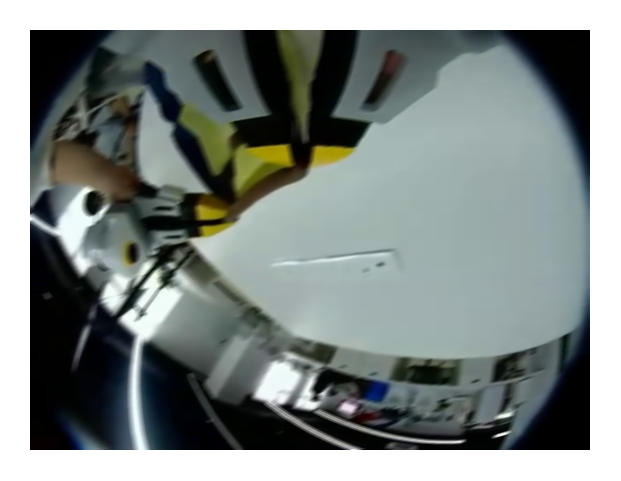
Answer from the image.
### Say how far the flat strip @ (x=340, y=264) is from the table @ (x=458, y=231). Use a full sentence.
The flat strip @ (x=340, y=264) and the table @ (x=458, y=231) are 0.211 metres apart.

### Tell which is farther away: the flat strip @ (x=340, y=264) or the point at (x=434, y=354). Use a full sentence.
Of the flat strip @ (x=340, y=264) and the point at (x=434, y=354), the more remote from the camera is the point at (x=434, y=354).

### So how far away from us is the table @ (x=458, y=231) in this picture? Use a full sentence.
Along the camera's viewing axis, the table @ (x=458, y=231) is 0.174 metres out.

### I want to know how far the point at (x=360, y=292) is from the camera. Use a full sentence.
The point at (x=360, y=292) is at a depth of 0.372 metres.

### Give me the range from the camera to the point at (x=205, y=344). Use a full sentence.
In this image, the depth of the point at (x=205, y=344) is roughly 3.771 metres.

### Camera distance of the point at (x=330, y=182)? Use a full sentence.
The point at (x=330, y=182) sits 0.224 metres from the camera.

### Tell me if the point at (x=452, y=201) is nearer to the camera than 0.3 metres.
yes

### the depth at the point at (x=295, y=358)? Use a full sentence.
The point at (x=295, y=358) sits 3.023 metres from the camera.

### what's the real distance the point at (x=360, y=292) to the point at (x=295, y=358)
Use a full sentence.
The point at (x=360, y=292) and the point at (x=295, y=358) sit about 3.355 metres from each other.

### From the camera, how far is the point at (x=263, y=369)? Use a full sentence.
Seen from the camera, the point at (x=263, y=369) lies at a depth of 3.648 metres.

